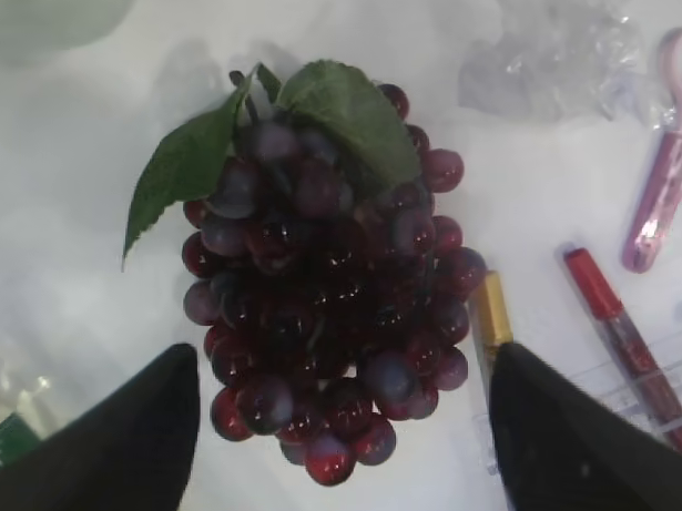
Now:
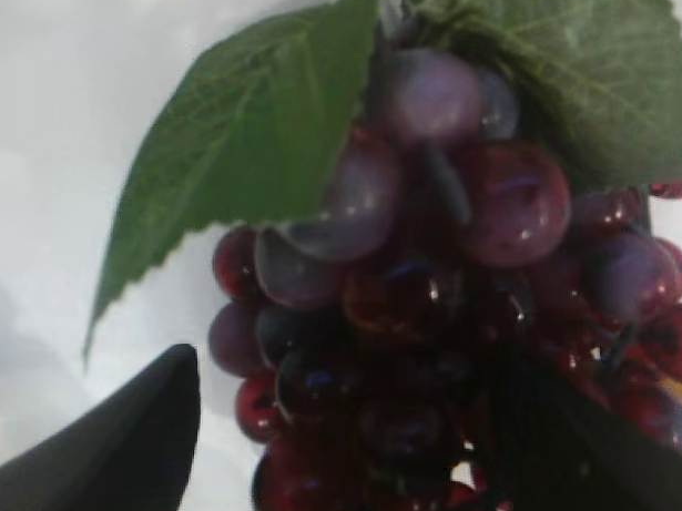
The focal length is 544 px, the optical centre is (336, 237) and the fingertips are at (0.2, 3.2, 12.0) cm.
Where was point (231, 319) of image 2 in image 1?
[197, 288]
